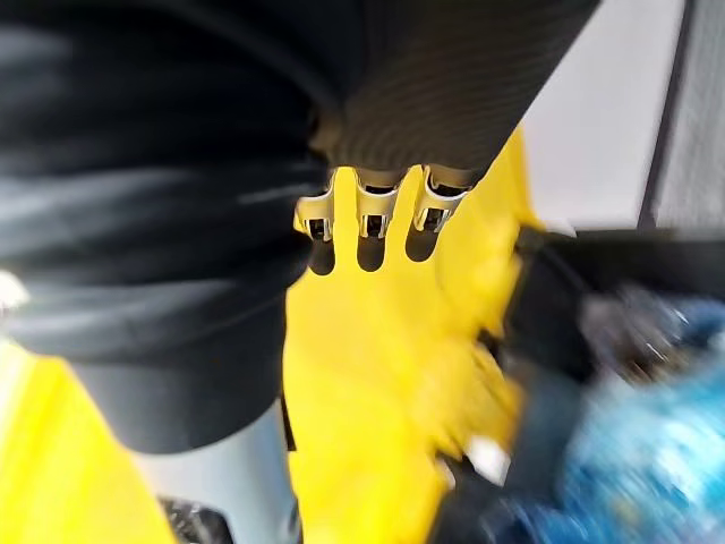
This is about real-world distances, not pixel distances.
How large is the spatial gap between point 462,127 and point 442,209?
0.061 m

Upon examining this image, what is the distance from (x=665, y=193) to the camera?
0.559 metres

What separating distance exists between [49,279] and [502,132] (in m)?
0.089

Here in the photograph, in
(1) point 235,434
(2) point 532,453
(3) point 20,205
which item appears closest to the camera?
(3) point 20,205

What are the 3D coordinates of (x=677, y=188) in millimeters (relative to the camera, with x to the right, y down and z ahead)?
(533, -161, 546)

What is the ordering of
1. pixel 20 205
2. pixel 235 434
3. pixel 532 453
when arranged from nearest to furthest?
pixel 20 205
pixel 235 434
pixel 532 453

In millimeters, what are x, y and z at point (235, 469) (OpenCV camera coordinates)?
(-23, 35, 66)

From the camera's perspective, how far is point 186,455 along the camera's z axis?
6.2 cm

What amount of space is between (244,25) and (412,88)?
0.032 meters

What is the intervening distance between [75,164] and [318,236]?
10.4cm

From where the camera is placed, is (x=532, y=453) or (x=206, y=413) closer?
(x=206, y=413)

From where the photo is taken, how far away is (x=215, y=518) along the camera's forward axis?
0.221 ft

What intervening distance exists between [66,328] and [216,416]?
2.7 cm

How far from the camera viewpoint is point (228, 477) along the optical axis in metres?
0.066

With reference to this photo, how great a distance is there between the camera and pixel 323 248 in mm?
149

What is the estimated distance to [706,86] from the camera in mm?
562

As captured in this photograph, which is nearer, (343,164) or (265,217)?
(265,217)

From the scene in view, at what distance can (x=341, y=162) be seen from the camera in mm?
78

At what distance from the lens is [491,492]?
30.4 cm

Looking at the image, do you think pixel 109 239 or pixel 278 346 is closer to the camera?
pixel 109 239

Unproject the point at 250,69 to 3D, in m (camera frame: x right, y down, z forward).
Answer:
(-0.013, -0.028, 0.044)

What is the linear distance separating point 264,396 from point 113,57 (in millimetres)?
56

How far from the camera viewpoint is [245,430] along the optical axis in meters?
0.066
